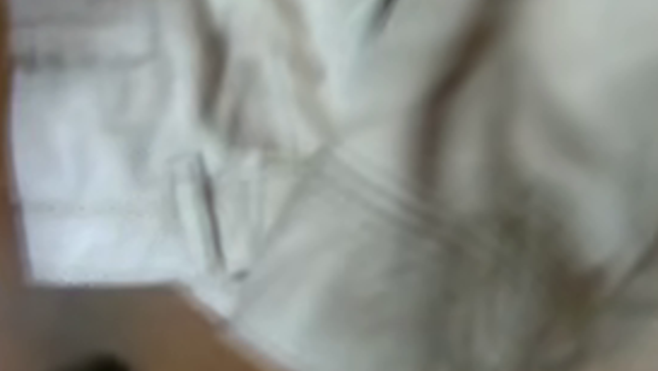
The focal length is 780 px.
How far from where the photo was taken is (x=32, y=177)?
1.361ft

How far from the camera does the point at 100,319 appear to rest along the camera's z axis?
1.663 ft

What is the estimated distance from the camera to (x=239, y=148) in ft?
1.173

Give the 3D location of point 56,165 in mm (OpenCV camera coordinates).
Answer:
(-126, -11, 406)

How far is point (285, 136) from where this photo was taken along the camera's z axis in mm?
347

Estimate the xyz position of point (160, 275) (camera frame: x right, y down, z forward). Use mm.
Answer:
(-75, 41, 391)

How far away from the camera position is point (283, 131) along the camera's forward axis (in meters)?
0.348

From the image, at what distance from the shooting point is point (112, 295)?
0.493m

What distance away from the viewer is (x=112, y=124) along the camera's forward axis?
1.269 ft

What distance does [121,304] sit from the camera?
49.0 cm

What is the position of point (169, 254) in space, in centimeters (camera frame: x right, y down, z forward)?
(-6.9, 3.0, 38.3)

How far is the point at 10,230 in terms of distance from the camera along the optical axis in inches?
21.04
